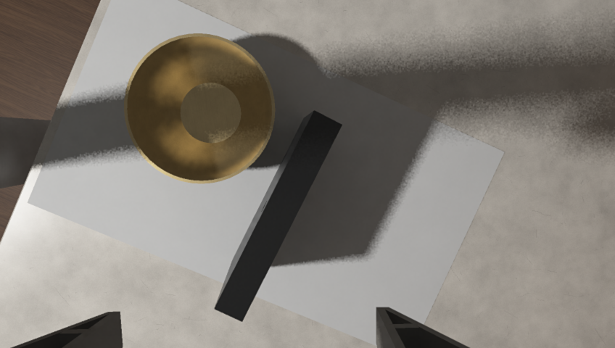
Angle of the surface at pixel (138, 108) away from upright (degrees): 15
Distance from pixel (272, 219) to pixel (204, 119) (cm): 18.8
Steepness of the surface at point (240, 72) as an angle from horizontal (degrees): 52
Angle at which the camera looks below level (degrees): 84
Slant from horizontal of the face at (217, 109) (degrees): 0
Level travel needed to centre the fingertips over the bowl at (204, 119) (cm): 10.8
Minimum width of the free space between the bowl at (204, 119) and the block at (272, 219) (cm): 2.3
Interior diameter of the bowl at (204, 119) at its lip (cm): 13.8
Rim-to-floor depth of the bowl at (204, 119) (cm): 6.9
